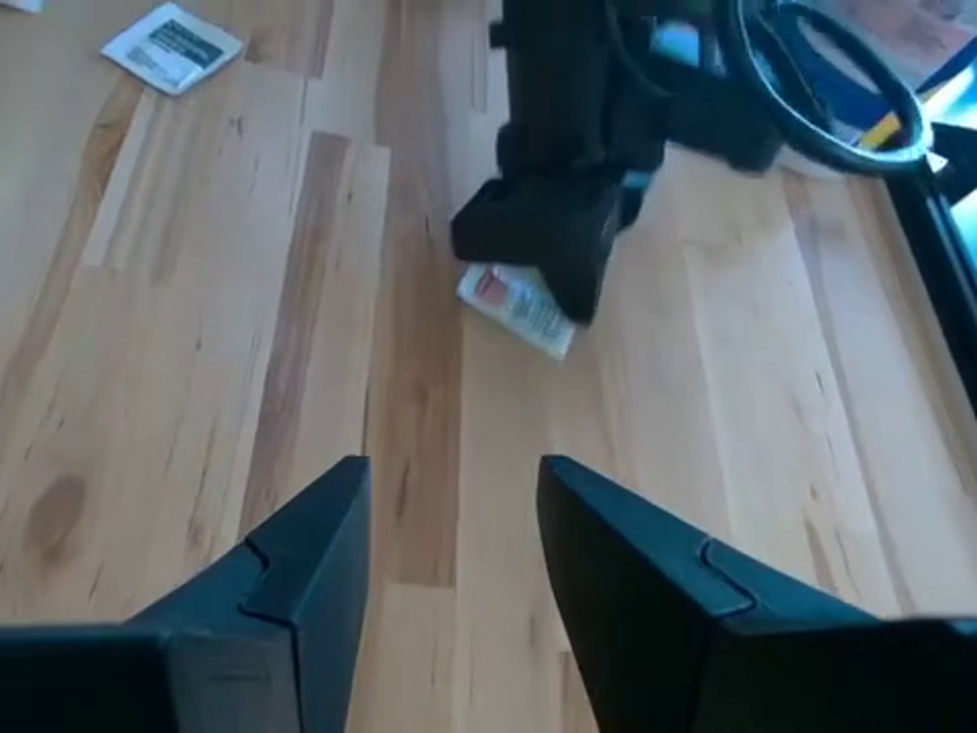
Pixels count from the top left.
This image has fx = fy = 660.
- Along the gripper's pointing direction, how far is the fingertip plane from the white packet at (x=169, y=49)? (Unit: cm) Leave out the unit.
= 29.3
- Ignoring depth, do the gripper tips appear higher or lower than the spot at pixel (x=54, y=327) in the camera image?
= lower
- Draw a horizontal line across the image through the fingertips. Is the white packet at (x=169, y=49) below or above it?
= above
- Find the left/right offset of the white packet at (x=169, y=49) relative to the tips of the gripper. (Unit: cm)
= left by 13.2
